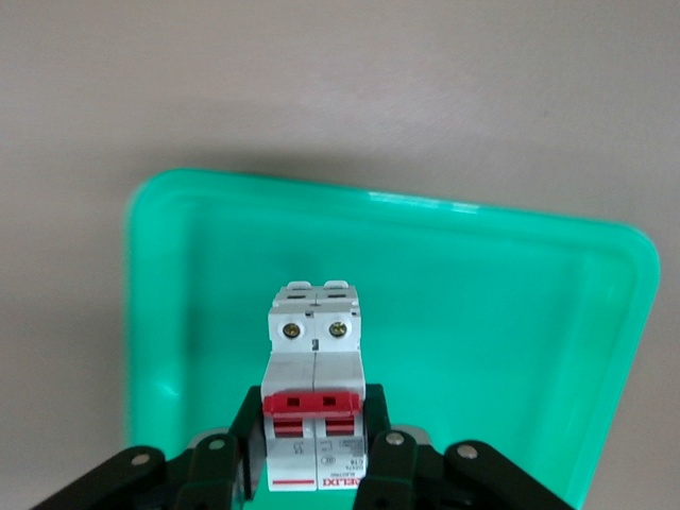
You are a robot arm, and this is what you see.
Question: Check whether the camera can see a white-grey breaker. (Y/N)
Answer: Y

